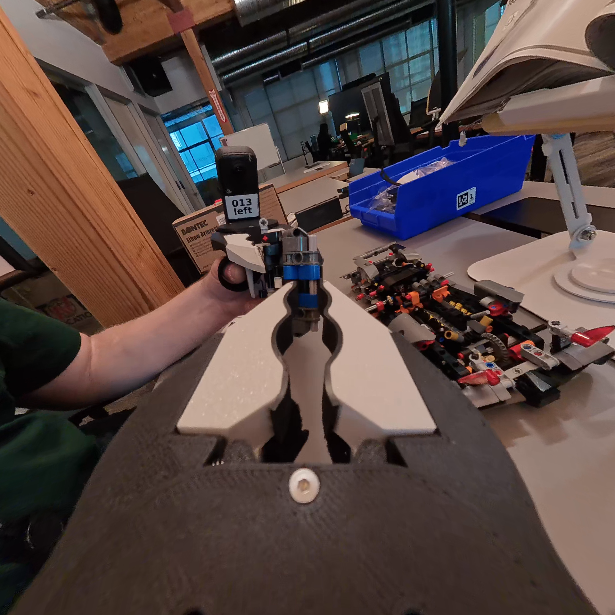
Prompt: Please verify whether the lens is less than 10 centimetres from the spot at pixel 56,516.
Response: no

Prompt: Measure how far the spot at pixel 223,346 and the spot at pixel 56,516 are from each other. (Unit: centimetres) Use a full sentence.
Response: The straight-line distance between the spot at pixel 223,346 and the spot at pixel 56,516 is 30.5 centimetres.

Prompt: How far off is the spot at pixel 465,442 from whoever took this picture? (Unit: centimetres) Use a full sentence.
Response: In this image, the depth of the spot at pixel 465,442 is roughly 6.1 centimetres.

